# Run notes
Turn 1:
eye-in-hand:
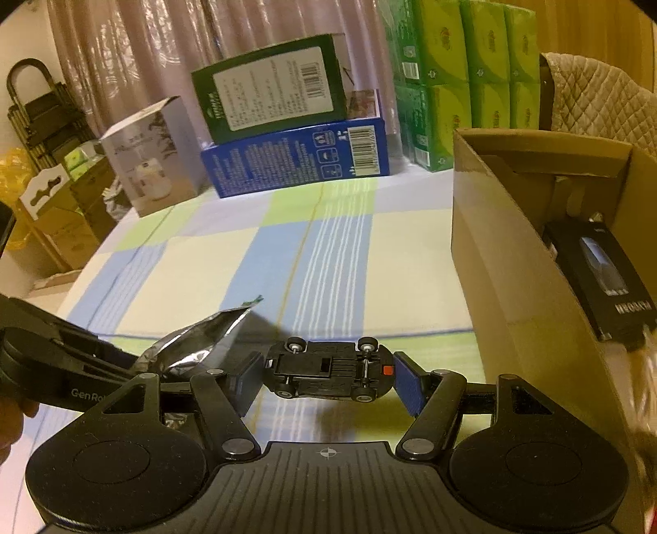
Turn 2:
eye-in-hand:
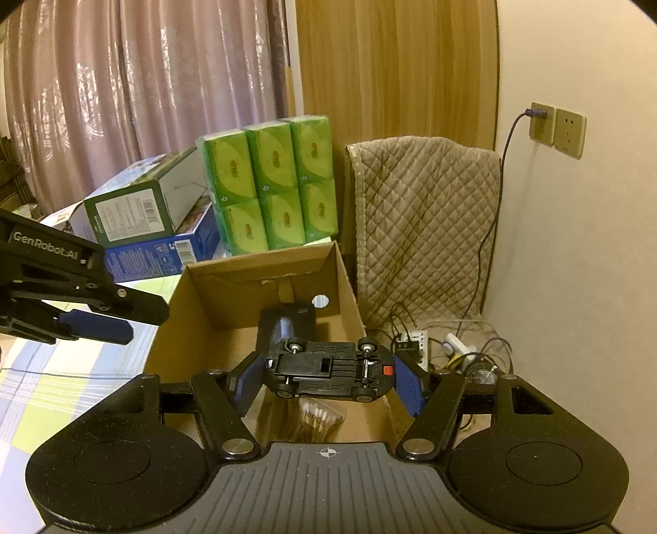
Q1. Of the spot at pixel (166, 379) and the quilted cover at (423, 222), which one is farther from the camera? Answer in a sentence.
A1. Of the quilted cover at (423, 222) and the spot at pixel (166, 379), the one sitting further away is the quilted cover at (423, 222).

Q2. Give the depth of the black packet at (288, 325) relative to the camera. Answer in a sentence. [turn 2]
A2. Relative to the camera, the black packet at (288, 325) sits at a depth of 41.0 cm.

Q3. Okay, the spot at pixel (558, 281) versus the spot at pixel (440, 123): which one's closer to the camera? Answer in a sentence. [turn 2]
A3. Of the spot at pixel (558, 281) and the spot at pixel (440, 123), the shallower in depth is the spot at pixel (558, 281).

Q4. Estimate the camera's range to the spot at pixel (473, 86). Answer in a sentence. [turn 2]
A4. The spot at pixel (473, 86) is at a depth of 59.1 cm.

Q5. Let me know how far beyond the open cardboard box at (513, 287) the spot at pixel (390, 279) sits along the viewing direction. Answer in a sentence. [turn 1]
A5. Along the optical axis, the spot at pixel (390, 279) is offset behind the open cardboard box at (513, 287) by 15.0 cm.

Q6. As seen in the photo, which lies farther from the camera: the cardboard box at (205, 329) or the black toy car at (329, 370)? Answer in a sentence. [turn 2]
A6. Between the cardboard box at (205, 329) and the black toy car at (329, 370), the more distant from the lens is the cardboard box.

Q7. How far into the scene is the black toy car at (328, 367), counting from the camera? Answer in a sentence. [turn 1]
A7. In camera coordinates, the black toy car at (328, 367) has a depth of 13.5 cm.

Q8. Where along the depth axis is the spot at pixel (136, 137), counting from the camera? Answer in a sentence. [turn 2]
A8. Along the camera's viewing axis, the spot at pixel (136, 137) is 124.6 cm out.

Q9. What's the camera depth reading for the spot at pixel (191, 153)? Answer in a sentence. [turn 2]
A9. Seen from the camera, the spot at pixel (191, 153) lies at a depth of 65.0 cm.

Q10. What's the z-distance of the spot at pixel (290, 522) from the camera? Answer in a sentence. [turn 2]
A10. The camera sees the spot at pixel (290, 522) at a depth of 3.8 cm.

